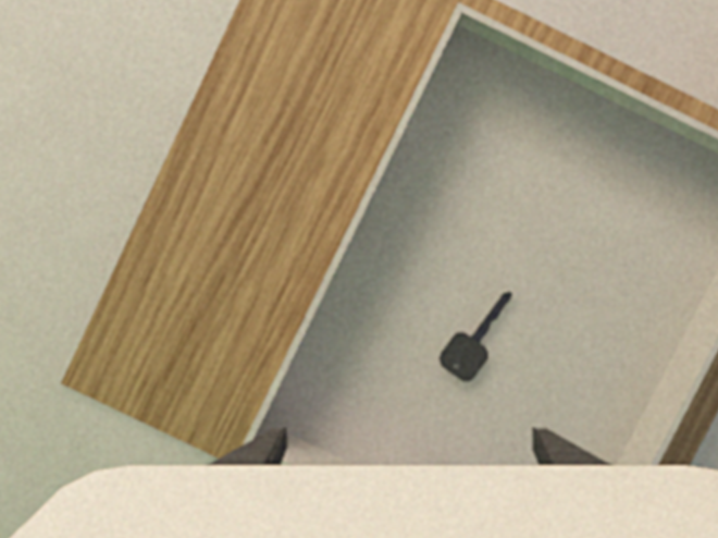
alignment move for the tray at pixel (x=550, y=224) (cm)? Use a full sentence.
Answer: In the wrist camera view, aligning the jaws with the tray takes a move of 7.6 cm to the right and 2.7 cm up.
How far to the left or right of where the gripper is pointing is the key (cm)? Use a full sentence.
Answer: I need to move sideways to line up with the key, and the move is 3.4 cm to the right.
Along the direction of approach, how far does the tray lie ahead of the tips (cm)? Use a full sentence.
Answer: In the pointing direction, the distance still to close between the jaws and the tray is 22.0 cm.
Looking at the image, how far left or right of the fingertips is the spot at pixel (x=670, y=387) (cm)? Use a full sentence.
Answer: The left/right gap between the gripper fingers and the spot at pixel (x=670, y=387) measures 13.7 cm to the right.
Range to the key (cm)? Tell me briefly.
Answer: The key is at a depth of 38.0 cm.
